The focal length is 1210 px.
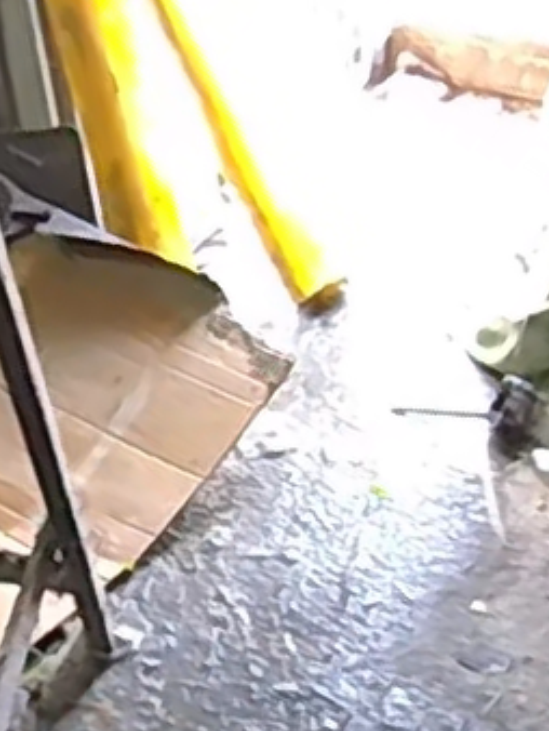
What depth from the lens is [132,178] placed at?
1.901 meters

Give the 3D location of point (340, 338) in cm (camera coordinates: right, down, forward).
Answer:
(10.4, -4.1, 190.0)

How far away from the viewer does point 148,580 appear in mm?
1458

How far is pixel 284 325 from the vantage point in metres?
1.963

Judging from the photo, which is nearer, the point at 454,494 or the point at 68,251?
the point at 454,494

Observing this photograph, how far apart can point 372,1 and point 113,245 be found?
3.964ft

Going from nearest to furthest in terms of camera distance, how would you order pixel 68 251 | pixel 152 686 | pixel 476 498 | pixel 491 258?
pixel 152 686, pixel 476 498, pixel 68 251, pixel 491 258

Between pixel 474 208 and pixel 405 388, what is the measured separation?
67.8 cm

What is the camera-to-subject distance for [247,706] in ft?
4.236

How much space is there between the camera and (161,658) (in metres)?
1.353

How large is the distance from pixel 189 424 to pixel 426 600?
413 millimetres

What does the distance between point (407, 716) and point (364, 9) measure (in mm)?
1821

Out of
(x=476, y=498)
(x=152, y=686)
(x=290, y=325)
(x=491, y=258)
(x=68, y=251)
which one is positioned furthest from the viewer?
(x=491, y=258)

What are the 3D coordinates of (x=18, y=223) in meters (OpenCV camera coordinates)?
(-0.358, -0.196, 1.791)

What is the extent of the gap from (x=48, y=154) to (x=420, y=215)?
0.671m

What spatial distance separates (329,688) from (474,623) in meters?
0.188

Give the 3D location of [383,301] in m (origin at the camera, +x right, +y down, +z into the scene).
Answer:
(0.180, -0.104, 2.001)

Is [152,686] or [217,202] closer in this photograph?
[152,686]

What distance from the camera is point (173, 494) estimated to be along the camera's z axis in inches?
61.21

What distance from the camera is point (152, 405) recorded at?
1647 mm

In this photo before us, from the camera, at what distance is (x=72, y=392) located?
1.675 meters

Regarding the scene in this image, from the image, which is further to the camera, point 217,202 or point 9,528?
point 217,202

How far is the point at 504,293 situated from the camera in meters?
2.085
